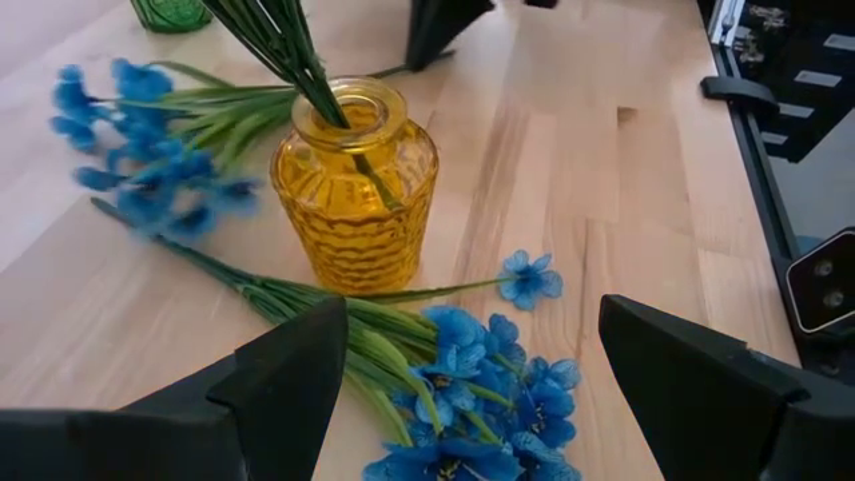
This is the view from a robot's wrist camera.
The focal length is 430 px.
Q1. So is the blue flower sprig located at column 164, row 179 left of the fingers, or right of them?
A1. Left

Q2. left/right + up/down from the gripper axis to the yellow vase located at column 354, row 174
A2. Left: 1.6 inches / up: 0.9 inches

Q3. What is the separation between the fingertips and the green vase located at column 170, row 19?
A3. 16.5 inches

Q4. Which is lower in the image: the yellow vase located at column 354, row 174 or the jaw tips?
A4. The jaw tips

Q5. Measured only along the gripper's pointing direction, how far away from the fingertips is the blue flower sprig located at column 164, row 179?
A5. 6.2 inches

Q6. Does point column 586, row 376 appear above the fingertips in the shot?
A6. No

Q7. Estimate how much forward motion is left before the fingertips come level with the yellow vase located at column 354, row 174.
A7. 3.0 inches

